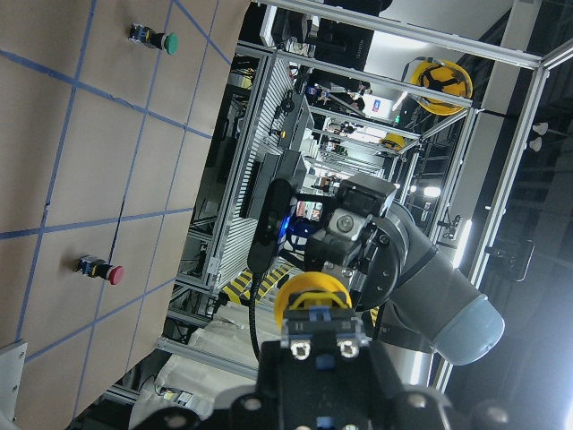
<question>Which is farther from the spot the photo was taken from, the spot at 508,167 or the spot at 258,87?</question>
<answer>the spot at 258,87</answer>
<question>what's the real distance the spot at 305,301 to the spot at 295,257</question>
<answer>approx. 16.4 cm</answer>
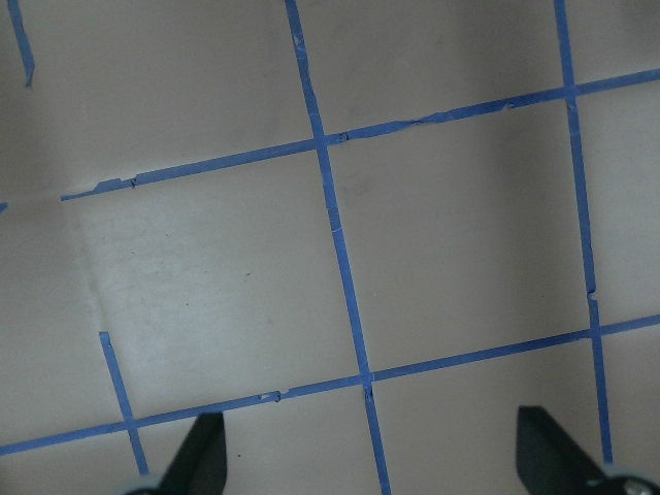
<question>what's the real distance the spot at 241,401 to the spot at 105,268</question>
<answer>approx. 18.9 cm</answer>
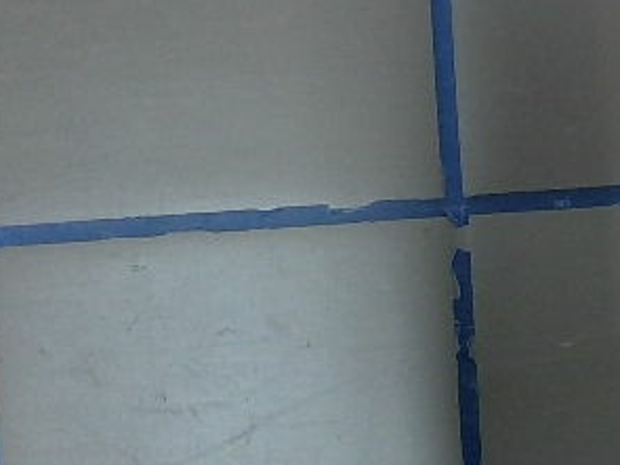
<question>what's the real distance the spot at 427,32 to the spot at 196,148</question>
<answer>approx. 12.6 cm</answer>
